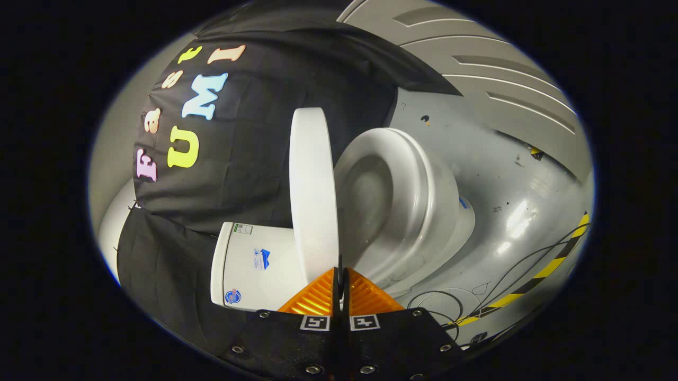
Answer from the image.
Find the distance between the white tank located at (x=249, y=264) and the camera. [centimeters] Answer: 41.0
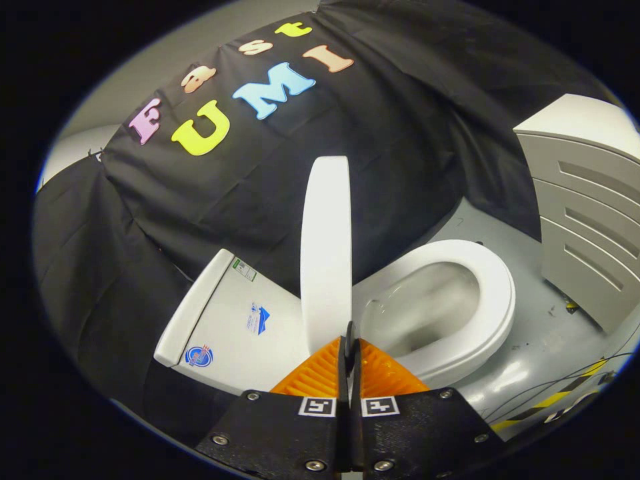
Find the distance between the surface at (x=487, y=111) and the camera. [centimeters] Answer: 51.7
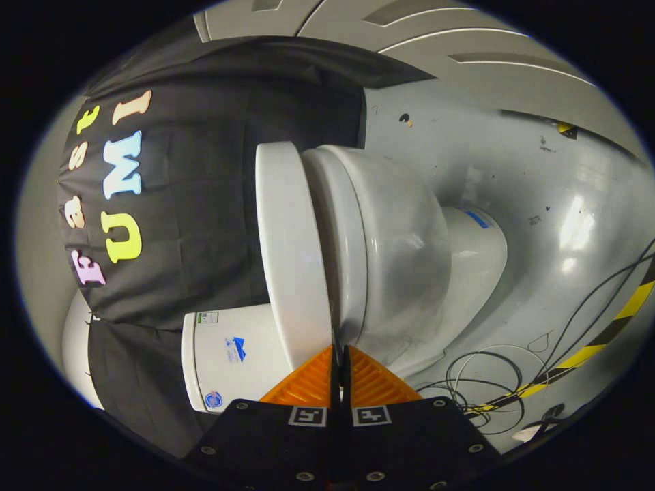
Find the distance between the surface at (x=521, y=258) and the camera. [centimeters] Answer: 31.6
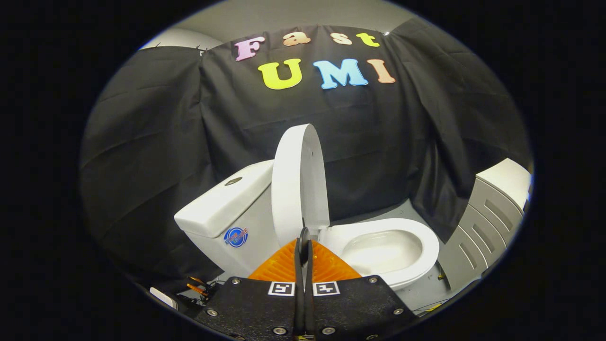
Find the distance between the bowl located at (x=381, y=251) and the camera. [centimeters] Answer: 44.6
